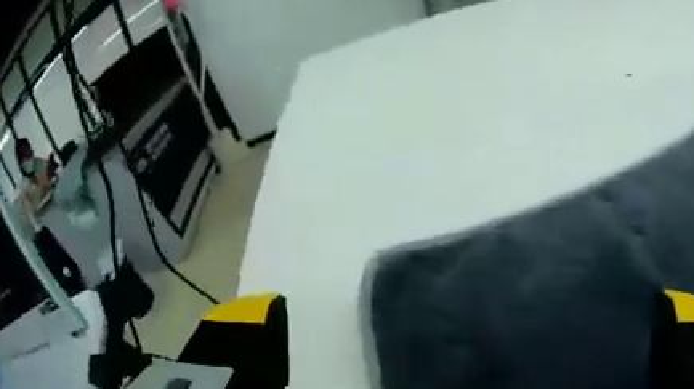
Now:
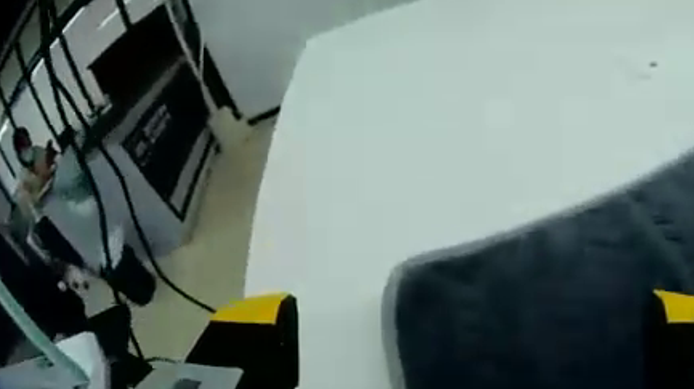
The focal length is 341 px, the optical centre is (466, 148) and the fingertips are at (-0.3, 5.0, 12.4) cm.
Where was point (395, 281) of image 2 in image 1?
[371, 271]
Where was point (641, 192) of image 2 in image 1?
[612, 187]
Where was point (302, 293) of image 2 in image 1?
[290, 293]
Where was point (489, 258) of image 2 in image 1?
[463, 249]
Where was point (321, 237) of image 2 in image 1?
[312, 237]
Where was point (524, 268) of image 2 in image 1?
[495, 256]
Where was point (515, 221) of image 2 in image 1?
[488, 215]
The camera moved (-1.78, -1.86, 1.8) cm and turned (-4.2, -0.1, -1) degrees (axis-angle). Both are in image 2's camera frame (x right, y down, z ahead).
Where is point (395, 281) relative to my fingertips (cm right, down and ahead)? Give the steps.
In image 1: (371, 271)
Lens distortion: small
With the camera's turn undone = (371, 271) rotated by (4.2, 0.1, 1) degrees = (372, 242)
Shift in y = 242 - 281 = -39 px
Pixels from centre = 242 - 148 = 94 px
Depth = (focal length * move down - pixels from centre * move ahead) / shift = (341 * (-1.86) - 94 * 1.8) / (-39) = (-634.26 - 169.2) / (-39) = -803.46 / (-39) = 20.6 cm
Right of the camera: about -4.6 cm
Down from the camera: about 8.6 cm
Offset = (right, down, depth) - fingertips = (-4.6, 8.6, 20.6) - (-0.3, 5.0, 12.4) = (-4.3, 3.6, 8.2) cm
Between the fingers? no
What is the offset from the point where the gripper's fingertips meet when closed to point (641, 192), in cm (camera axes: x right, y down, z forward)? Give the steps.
In image 1: (612, 187)
Lens distortion: too large to triangulate
Depth: about 22.9 cm
Right of the camera: about 13.1 cm
Down from the camera: about 3.3 cm
Offset = (right, down, depth) - fingertips = (13.1, 3.3, 22.9) - (-0.3, 5.0, 12.4) = (13.4, -1.7, 10.5) cm
Between the fingers? no
